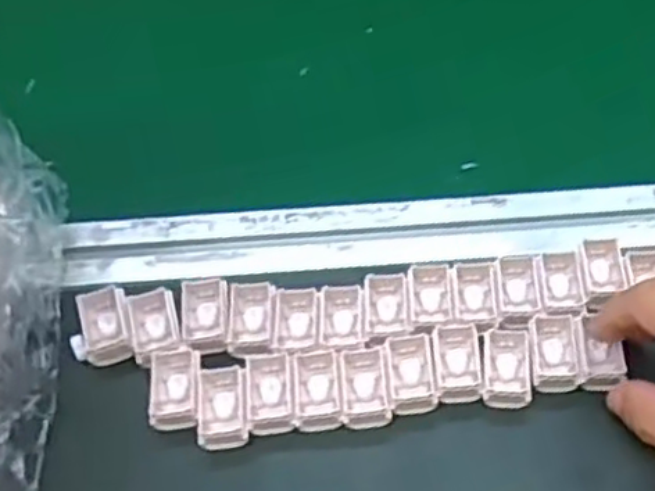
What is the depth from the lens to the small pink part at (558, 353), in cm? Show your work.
Edges: (554, 315), (557, 392)
Actual size across the view ≈ 3.7 cm
Apparent size = √((557 - 554)² + (392 - 315)²) = 77 px
Focal length ≈ 860 px
Distance = focal length × actual size / apparent size = 860 × 3.7 / 77 = 41.3 cm
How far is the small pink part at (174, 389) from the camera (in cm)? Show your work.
Edges: (176, 349), (172, 430)
Actual size across the view ≈ 3.8 cm
Apparent size = √((176 - 172)² + (430 - 349)²) = 81 px
Distance = focal length × actual size / apparent size = 860 × 3.8 / 81 = 40.3 cm
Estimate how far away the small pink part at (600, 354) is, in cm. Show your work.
Edges: (593, 314), (598, 391)
Actual size across the view ≈ 3.6 cm
Apparent size = √((598 - 593)² + (391 - 314)²) = 77 px
Distance = focal length × actual size / apparent size = 860 × 3.6 / 77 = 40.2 cm
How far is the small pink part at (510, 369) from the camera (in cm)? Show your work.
Edges: (507, 330), (507, 409)
Actual size across the view ≈ 3.7 cm
Apparent size = 409 - 330 = 79 px
Distance = focal length × actual size / apparent size = 860 × 3.7 / 79 = 40.3 cm
